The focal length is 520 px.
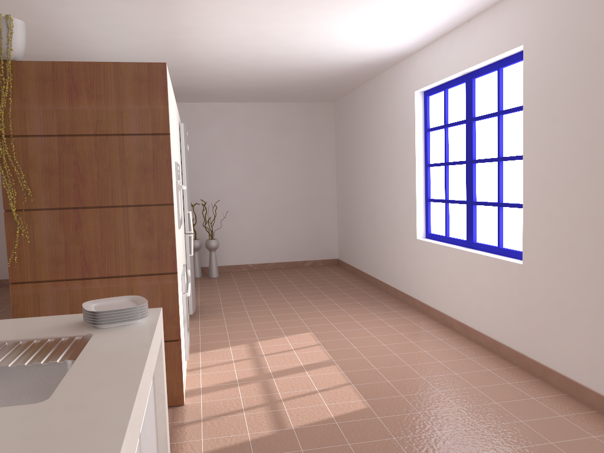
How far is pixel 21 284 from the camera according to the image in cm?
288

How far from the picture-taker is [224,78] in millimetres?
5882

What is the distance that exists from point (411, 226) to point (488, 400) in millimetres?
2458

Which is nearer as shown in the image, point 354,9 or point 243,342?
point 354,9

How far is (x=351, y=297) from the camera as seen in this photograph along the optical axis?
19.2 ft

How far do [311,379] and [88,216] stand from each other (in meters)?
1.73

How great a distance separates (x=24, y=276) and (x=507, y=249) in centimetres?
318

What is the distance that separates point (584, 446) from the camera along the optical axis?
251 centimetres

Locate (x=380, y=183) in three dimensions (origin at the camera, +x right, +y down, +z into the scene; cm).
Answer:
(92, -51, 613)

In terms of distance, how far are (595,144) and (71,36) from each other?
3773 millimetres

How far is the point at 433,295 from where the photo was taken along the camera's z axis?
4.86 metres

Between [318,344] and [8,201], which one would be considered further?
[318,344]

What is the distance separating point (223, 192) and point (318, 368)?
178 inches

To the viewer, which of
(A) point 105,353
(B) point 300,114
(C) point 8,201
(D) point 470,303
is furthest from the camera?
(B) point 300,114

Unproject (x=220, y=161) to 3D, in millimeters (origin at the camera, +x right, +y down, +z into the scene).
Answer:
(-1192, -958, 7685)

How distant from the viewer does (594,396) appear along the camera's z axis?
9.47ft

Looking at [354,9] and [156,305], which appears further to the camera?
[354,9]

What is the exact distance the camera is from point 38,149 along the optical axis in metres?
2.85

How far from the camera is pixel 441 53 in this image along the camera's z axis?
176 inches

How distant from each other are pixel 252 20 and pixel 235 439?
2.85 meters

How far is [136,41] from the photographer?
169 inches

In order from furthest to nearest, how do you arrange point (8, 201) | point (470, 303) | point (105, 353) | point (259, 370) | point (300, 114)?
point (300, 114) → point (470, 303) → point (259, 370) → point (8, 201) → point (105, 353)

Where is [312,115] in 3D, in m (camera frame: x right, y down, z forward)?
(0.16, -1.67, 7.90)
